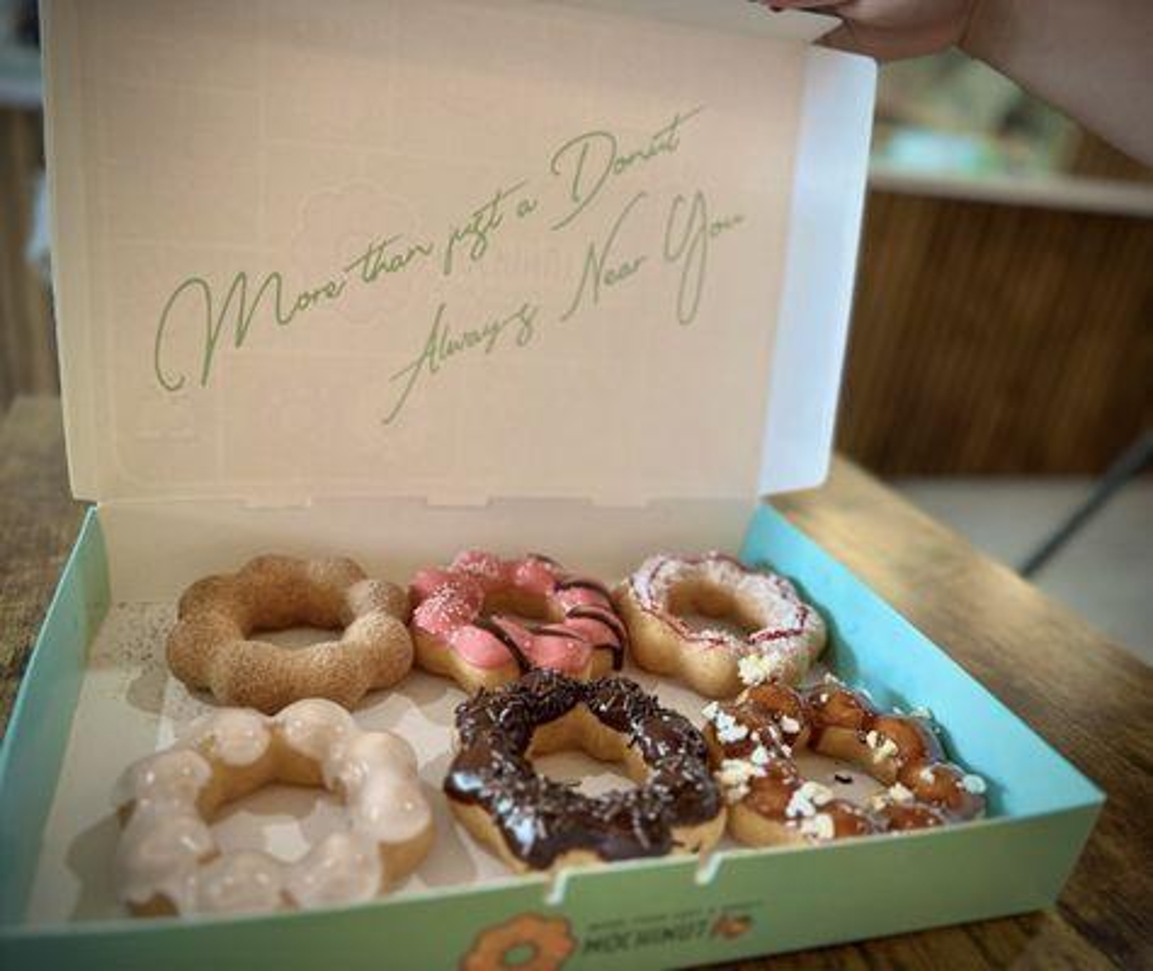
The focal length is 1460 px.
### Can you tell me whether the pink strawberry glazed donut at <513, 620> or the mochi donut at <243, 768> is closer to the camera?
When the pink strawberry glazed donut at <513, 620> and the mochi donut at <243, 768> are compared by distance to the camera, the closer is the mochi donut.

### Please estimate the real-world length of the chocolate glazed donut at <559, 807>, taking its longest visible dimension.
A ruler laid along the chocolate glazed donut at <559, 807> would read about 8.4 centimeters.

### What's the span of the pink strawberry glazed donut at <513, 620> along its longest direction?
Along its longest axis, the pink strawberry glazed donut at <513, 620> measures 8.1 centimeters.

